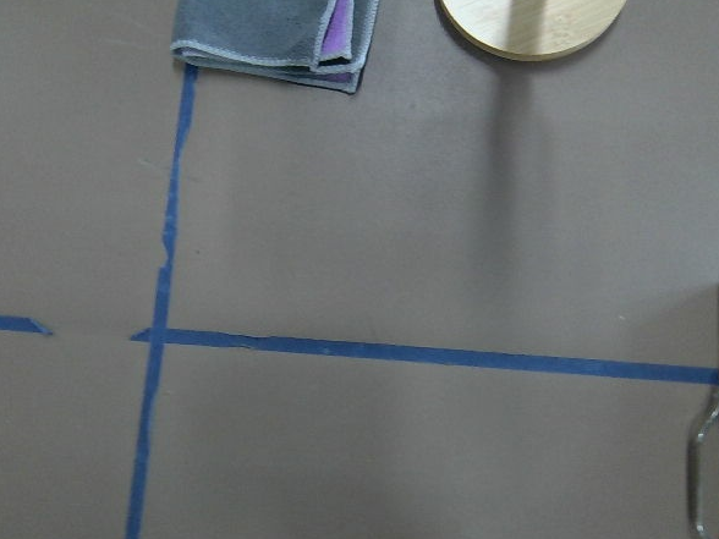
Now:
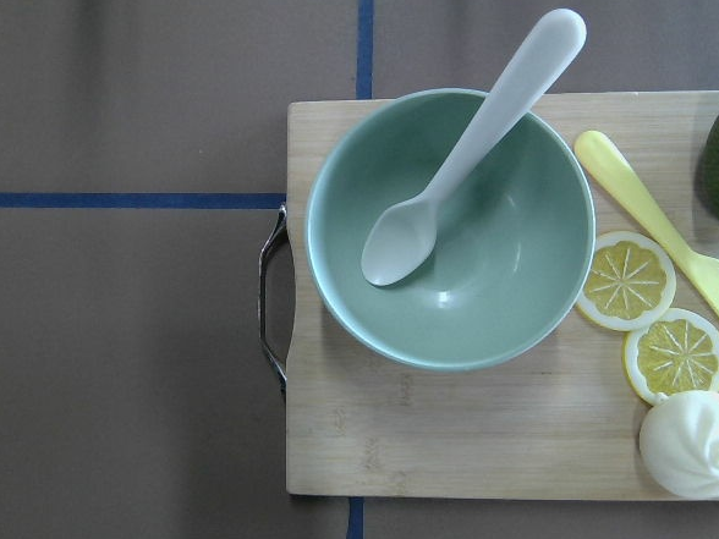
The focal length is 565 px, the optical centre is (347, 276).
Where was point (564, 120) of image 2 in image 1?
out of view
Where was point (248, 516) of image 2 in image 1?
out of view
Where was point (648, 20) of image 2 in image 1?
out of view
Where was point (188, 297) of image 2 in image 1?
[610, 474]
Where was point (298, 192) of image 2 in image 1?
out of view
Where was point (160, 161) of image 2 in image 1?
[577, 324]
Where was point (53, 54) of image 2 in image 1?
[458, 202]
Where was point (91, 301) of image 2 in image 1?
[500, 470]
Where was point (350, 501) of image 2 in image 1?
out of view
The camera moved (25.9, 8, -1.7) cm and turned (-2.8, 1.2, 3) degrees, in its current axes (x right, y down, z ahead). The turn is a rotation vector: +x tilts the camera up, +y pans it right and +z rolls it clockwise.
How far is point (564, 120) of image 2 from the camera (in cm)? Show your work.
In image 1: out of view, so can't triangulate
Depth ~ 34.3 cm
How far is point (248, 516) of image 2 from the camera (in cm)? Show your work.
In image 1: out of view, so can't triangulate
Depth ~ 35.4 cm
